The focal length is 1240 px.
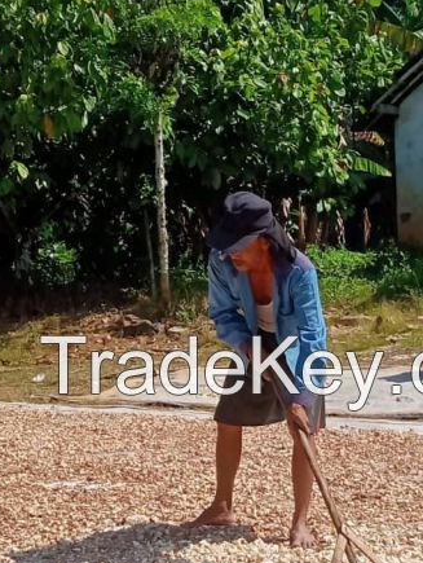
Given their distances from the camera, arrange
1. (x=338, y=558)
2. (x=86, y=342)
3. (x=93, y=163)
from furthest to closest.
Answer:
1. (x=93, y=163)
2. (x=86, y=342)
3. (x=338, y=558)

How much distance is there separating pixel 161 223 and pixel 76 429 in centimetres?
527

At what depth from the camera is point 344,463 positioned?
6746 millimetres

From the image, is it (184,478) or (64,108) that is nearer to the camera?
(184,478)

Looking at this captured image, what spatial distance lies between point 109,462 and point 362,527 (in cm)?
223

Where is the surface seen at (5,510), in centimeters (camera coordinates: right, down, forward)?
(-97, 109, 589)

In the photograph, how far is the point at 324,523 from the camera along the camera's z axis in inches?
206

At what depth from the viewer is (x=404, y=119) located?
18.0 m

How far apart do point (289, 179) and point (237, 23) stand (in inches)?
79.9

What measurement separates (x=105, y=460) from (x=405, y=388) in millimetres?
3151

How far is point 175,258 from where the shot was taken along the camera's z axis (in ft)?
51.9

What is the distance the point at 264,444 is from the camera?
7486 mm

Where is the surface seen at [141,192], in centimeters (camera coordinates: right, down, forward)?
(-81, -104, 1476)

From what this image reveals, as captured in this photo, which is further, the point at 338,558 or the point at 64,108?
the point at 64,108

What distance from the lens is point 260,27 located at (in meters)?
14.2

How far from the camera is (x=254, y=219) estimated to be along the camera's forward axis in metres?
4.69

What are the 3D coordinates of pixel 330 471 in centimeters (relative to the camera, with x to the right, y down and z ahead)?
(63, 101, 651)

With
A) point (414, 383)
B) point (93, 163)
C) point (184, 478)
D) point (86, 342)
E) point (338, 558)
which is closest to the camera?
point (338, 558)

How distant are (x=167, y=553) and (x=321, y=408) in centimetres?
85

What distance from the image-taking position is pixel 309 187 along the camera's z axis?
15227mm

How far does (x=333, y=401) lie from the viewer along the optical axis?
9.39m

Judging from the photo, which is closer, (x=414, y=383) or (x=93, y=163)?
(x=414, y=383)

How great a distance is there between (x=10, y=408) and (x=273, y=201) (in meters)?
6.46
